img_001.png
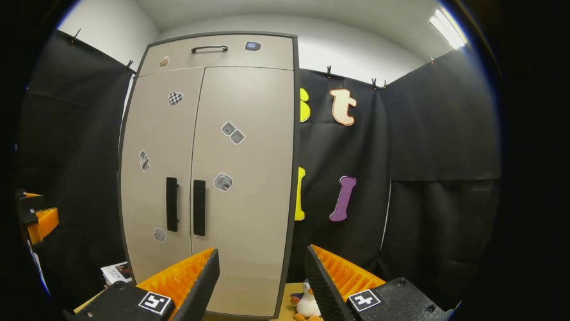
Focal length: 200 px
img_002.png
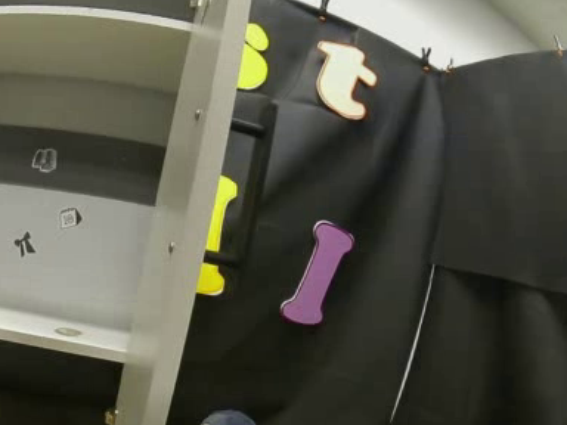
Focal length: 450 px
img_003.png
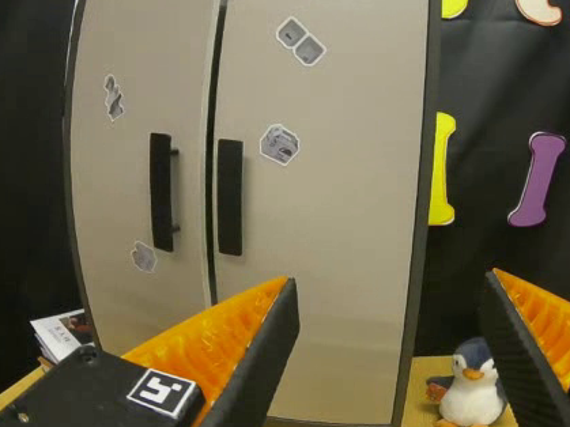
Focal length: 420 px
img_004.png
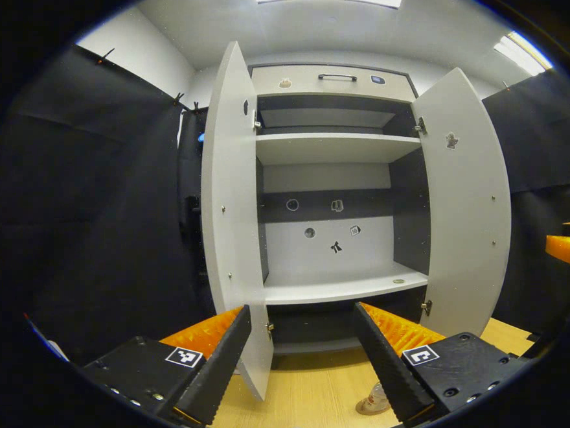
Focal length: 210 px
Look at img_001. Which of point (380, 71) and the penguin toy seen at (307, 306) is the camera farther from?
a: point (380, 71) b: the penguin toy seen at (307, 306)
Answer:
a
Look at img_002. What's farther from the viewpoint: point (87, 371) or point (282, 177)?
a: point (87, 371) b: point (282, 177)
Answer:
b
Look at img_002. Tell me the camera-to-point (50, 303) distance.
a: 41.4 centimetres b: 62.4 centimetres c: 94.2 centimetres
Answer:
b
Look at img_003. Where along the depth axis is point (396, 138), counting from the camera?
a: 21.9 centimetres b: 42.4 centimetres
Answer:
b
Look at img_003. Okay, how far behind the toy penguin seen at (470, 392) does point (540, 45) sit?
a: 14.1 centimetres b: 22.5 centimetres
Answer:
b
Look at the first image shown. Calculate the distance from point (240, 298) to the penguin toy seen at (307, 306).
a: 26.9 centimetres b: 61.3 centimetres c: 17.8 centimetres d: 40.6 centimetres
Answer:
a
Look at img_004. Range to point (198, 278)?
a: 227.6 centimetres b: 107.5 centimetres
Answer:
b
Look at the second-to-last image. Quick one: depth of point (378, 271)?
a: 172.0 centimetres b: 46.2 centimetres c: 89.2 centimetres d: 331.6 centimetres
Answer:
b
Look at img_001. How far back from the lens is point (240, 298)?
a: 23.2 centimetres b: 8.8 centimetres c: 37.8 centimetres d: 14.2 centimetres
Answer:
c
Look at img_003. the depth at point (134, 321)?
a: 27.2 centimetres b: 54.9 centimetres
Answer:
b
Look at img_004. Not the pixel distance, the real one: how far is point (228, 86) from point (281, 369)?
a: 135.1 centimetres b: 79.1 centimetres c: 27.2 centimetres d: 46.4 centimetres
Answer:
b
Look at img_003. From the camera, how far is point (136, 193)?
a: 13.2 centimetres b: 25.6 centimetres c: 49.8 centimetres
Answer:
c
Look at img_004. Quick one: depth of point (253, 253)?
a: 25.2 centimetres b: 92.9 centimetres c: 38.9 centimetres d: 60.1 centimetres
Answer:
c
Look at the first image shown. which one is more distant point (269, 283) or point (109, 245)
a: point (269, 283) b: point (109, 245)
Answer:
b
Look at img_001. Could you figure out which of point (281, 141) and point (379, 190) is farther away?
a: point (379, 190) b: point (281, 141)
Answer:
a
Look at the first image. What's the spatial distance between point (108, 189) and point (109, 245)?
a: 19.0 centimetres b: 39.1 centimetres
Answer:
b
